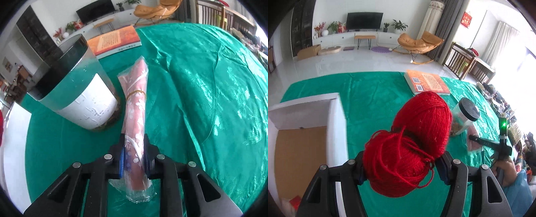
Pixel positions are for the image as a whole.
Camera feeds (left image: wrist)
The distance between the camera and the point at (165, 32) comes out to 25 cm.
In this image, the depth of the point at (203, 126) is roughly 11 cm.
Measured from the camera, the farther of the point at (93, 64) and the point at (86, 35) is the point at (86, 35).
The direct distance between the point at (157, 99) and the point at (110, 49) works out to 19 cm.
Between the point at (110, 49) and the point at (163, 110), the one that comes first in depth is the point at (163, 110).
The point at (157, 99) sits 15 cm from the camera.
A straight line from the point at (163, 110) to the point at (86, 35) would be 276 cm long.
